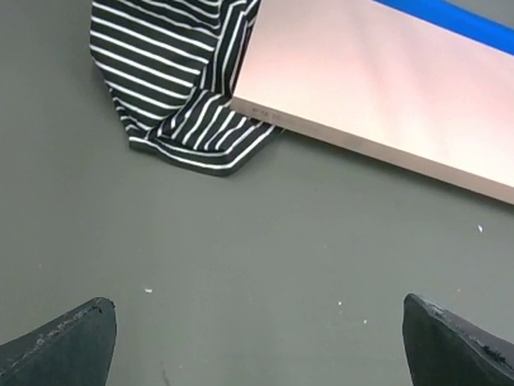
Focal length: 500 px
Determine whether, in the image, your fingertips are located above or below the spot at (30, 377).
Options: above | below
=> above
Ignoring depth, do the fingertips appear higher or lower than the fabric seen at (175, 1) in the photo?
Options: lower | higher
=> lower
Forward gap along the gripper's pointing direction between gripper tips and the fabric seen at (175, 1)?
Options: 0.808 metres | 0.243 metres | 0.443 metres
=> 0.243 metres
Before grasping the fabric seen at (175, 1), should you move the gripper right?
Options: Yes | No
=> No
